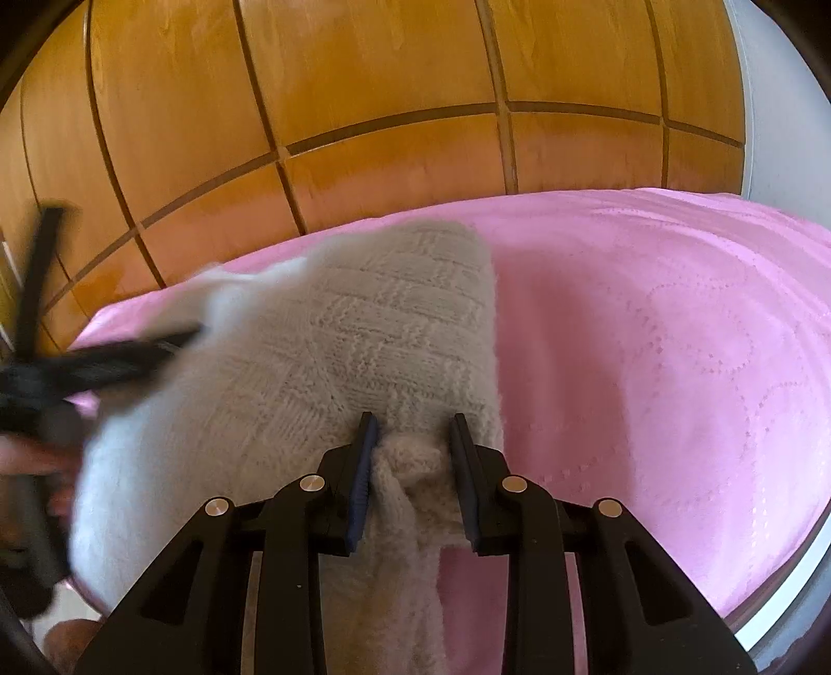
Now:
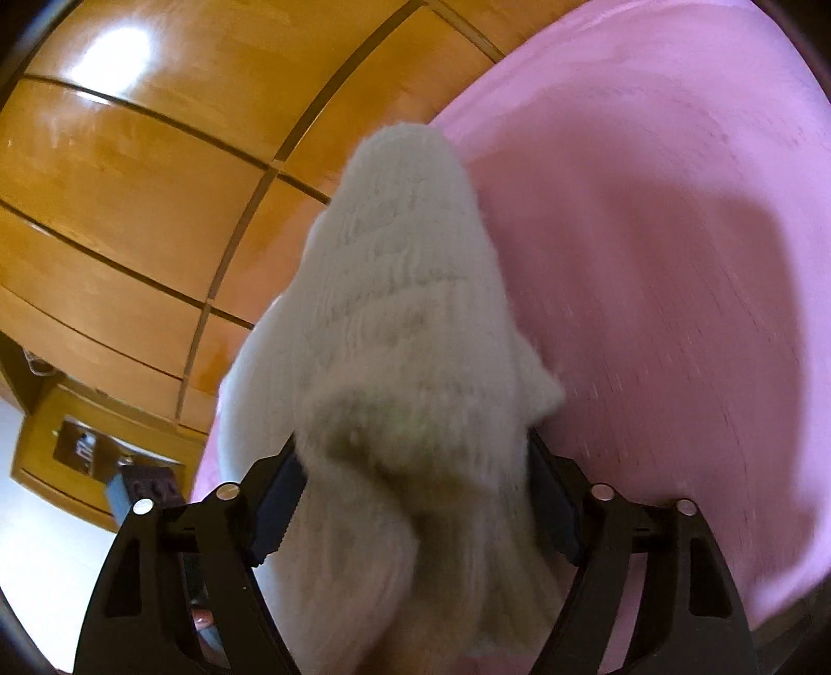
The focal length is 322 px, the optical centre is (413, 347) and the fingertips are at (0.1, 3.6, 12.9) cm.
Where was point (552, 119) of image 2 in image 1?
[539, 275]
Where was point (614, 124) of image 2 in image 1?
[587, 310]
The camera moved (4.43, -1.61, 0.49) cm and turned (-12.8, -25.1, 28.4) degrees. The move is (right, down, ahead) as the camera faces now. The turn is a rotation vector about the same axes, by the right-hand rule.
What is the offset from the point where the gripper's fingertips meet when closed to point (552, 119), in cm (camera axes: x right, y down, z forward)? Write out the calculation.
Match in image 1: (539, 275)
Lens distortion: too large to triangulate
Depth ≈ 15.8 cm
Right of the camera ≈ 9.2 cm
Down from the camera ≈ -15.1 cm
From the fingertips = (right, down, depth) - fingertips = (9.2, -15.1, 15.8) - (0.1, 3.6, 12.9) = (9.1, -18.7, 2.9) cm
Between the fingers? no
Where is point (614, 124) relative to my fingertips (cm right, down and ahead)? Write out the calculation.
Match in image 1: (587, 310)
Lens distortion: too large to triangulate
Depth ≈ 11.4 cm
Right of the camera ≈ 10.6 cm
Down from the camera ≈ -11.9 cm
From the fingertips = (right, down, depth) - fingertips = (10.6, -11.9, 11.4) - (0.1, 3.6, 12.9) = (10.5, -15.5, -1.5) cm
Between the fingers? no
